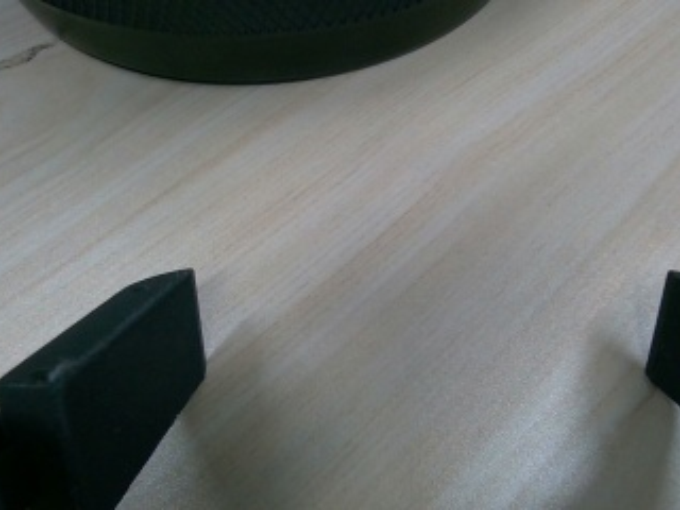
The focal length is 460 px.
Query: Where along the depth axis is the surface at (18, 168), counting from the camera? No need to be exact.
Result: Roughly 5 inches from the viewpoint.
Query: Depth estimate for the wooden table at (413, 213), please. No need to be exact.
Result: Somewhere near 5 inches.
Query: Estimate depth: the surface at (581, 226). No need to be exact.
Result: Maybe 5 inches.
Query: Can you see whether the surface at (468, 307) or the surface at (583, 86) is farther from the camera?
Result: The surface at (583, 86), I'd say.
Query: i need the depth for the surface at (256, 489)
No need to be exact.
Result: It's about 4 inches away.
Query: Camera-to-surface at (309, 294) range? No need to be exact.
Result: 4 inches.
